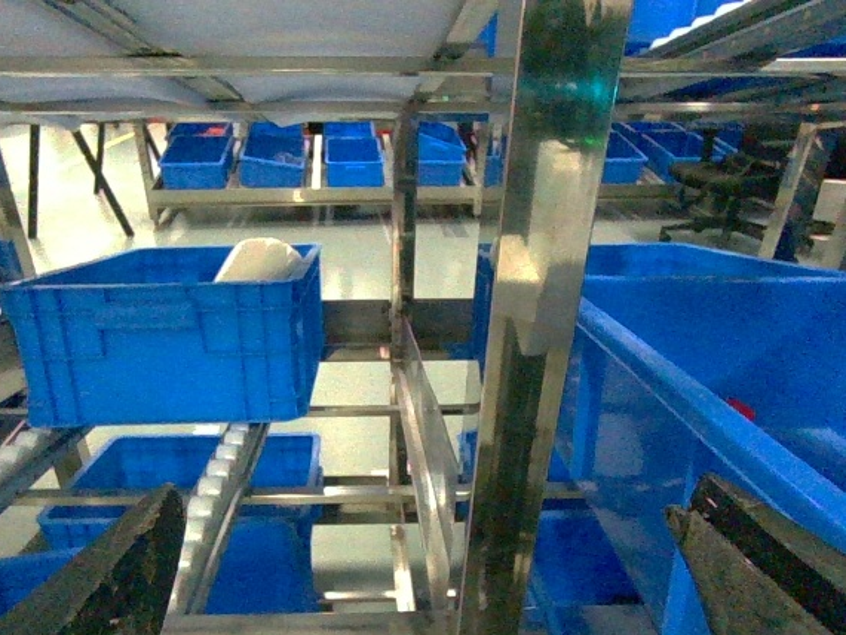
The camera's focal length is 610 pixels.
how far is the hand from the tote at (728, 430) at the finger tips
(Unit: centimeters) Answer in a sentence. -> The Euclidean distance from the gripper fingertips to the tote at (728, 430) is 23.6 cm.
